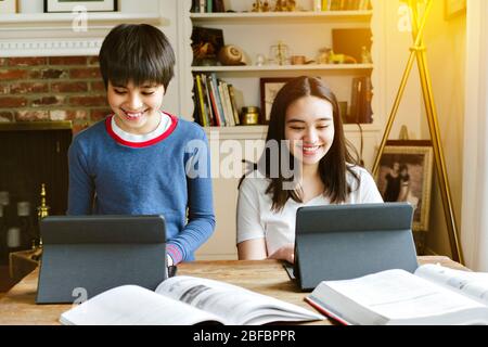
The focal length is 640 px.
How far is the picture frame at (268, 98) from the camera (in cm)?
359.0
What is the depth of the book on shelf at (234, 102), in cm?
349.6
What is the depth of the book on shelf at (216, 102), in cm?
346.5
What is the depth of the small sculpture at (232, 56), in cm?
347.1
